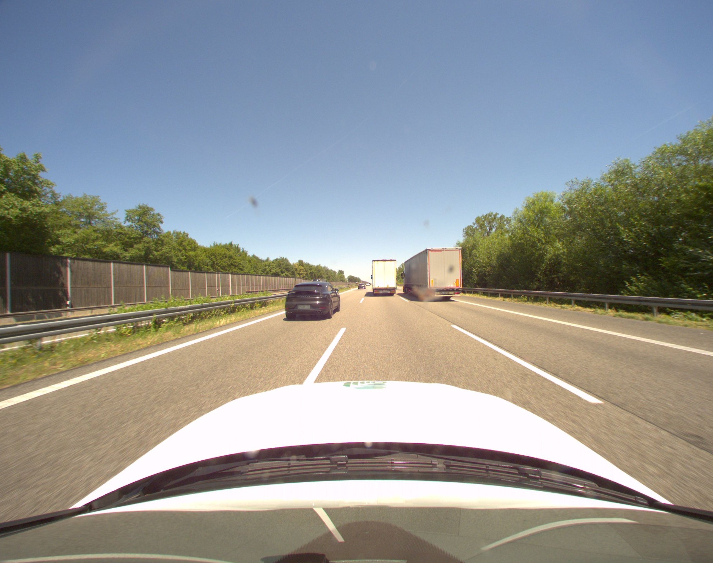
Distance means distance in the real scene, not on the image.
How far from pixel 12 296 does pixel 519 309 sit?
35.7 meters

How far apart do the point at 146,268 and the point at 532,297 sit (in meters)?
41.4

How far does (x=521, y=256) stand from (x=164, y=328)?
2558cm

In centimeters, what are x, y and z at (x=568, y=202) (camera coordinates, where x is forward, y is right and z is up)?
(1603, 1243, 458)

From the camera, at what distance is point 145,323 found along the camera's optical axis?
9.17 meters

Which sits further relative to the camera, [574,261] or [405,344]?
[574,261]

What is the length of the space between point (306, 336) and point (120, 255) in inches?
1449

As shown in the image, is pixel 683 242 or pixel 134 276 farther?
pixel 134 276

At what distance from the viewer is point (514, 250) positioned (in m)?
23.5

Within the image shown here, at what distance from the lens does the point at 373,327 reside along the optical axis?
9.17 metres

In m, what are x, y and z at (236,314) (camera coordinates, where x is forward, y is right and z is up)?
(13.50, -6.30, -1.71)

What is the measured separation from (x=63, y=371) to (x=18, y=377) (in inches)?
23.9

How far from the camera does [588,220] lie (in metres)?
16.0

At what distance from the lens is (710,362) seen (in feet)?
15.1

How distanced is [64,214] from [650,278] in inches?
2086

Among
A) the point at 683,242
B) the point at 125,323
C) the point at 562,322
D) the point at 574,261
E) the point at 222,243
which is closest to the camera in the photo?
the point at 125,323

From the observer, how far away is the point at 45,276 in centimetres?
2279

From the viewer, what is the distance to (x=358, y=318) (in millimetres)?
11455

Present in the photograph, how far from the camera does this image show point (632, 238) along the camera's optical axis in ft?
43.2

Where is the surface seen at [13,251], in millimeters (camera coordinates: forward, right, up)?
(20879, -27227, 2193)

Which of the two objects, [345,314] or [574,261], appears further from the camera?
[574,261]

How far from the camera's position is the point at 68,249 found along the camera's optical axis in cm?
2525

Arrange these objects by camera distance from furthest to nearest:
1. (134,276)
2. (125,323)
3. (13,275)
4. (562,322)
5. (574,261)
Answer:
(134,276), (13,275), (574,261), (562,322), (125,323)
